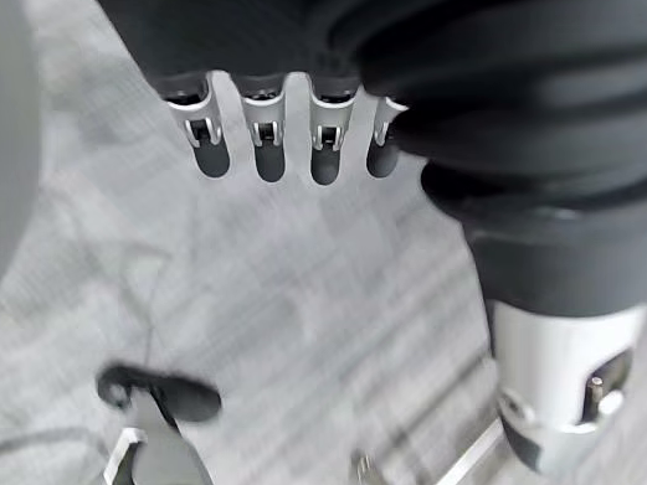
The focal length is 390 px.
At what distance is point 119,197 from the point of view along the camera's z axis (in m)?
0.55

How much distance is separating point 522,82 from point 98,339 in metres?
0.63

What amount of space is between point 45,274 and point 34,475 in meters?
0.28

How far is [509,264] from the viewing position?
0.06m

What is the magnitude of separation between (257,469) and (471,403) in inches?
18.50

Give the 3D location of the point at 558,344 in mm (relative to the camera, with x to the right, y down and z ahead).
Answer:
(54, 24, 89)

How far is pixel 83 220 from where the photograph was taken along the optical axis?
1.760ft

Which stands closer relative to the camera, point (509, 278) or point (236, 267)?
point (509, 278)

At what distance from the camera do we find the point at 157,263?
57.4 centimetres

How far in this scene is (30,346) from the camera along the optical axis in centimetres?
51.8

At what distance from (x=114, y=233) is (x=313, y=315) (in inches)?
13.07

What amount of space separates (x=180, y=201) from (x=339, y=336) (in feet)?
1.15

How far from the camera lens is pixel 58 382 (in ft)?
1.75

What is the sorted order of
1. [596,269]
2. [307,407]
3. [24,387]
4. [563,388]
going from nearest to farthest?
[596,269], [563,388], [24,387], [307,407]

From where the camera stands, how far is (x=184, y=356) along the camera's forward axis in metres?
0.59

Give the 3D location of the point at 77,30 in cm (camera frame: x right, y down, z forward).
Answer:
(-32.6, -28.1, 52.3)

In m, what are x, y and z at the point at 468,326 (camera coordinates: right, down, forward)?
(0.306, 0.179, 0.816)

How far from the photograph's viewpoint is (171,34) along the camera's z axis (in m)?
0.08

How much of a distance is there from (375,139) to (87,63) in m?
0.55

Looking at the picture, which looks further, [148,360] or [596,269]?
[148,360]

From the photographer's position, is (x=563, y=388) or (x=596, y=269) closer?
(x=596, y=269)

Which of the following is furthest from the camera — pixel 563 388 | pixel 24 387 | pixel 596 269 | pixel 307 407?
pixel 307 407

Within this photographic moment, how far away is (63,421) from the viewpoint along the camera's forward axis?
0.54 metres
